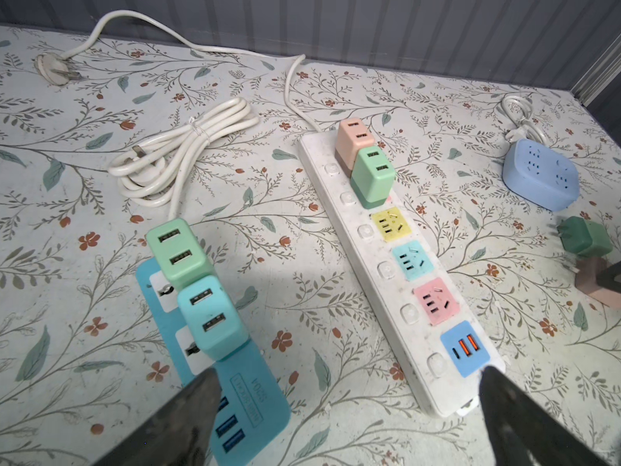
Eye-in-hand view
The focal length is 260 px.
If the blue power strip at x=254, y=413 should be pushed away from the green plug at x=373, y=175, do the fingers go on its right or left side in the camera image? Right
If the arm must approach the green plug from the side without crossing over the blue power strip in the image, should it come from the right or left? Right
